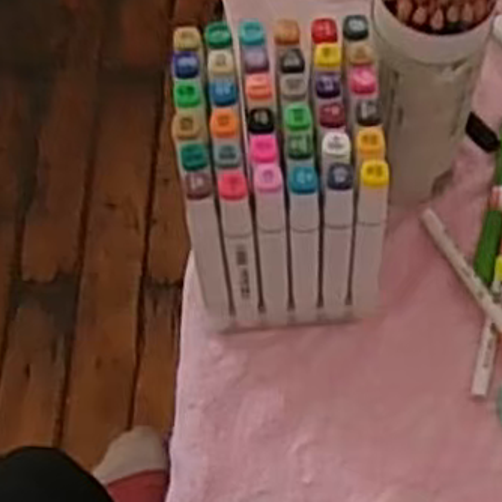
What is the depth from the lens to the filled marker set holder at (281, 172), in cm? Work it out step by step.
Edges: (283, 21), (283, 326)
Real size across the line of sight ≈ 16.9 cm
Size in pixels = 326 − 21 = 305 px
Focal length ≈ 1030 px
Depth = focal length × real size ÷ size in pixels = 1030 × 16.9 ÷ 305 = 57.1 cm
